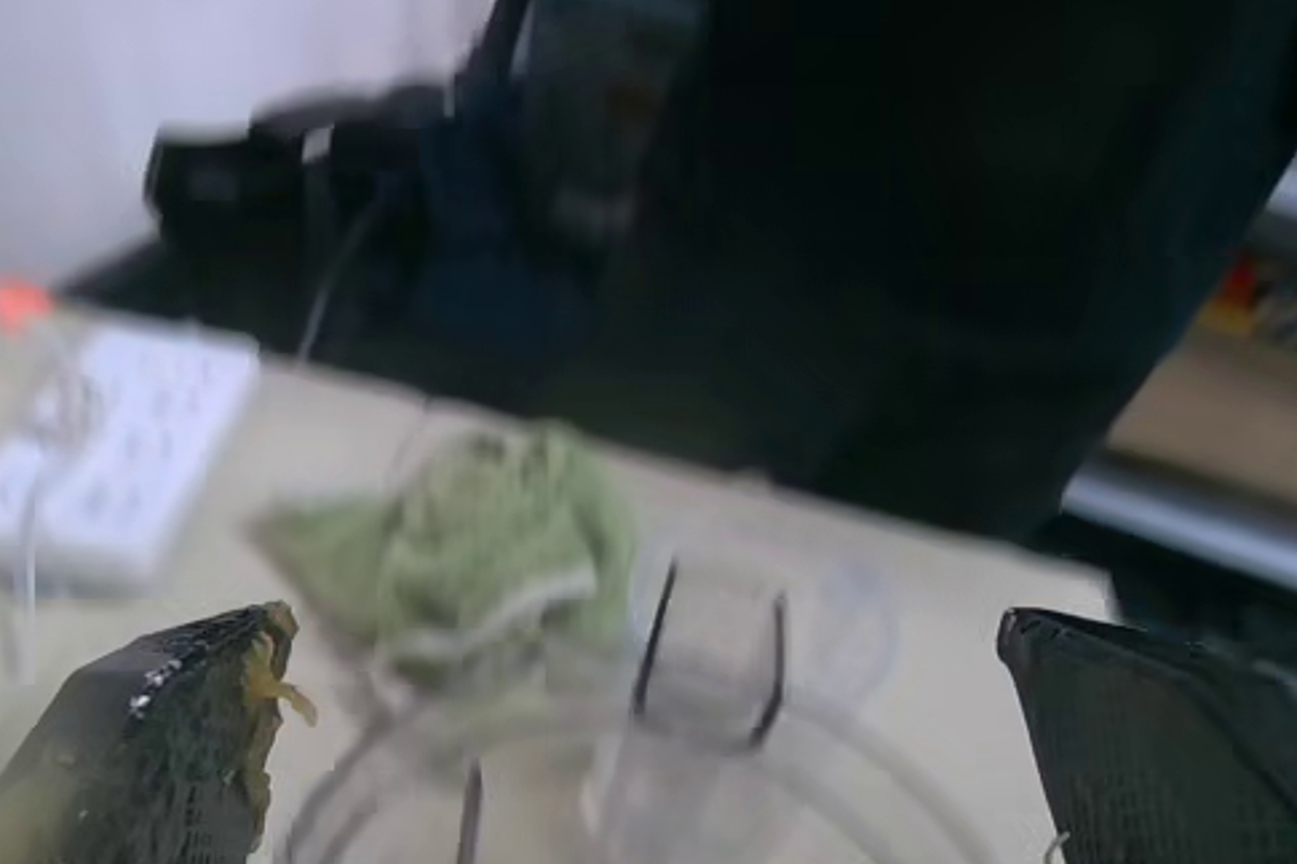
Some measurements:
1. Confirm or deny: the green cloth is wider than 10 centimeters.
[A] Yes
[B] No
A
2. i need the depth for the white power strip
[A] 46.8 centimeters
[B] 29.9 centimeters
A
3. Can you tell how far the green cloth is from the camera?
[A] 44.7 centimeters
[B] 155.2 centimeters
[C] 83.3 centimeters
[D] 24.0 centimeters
A
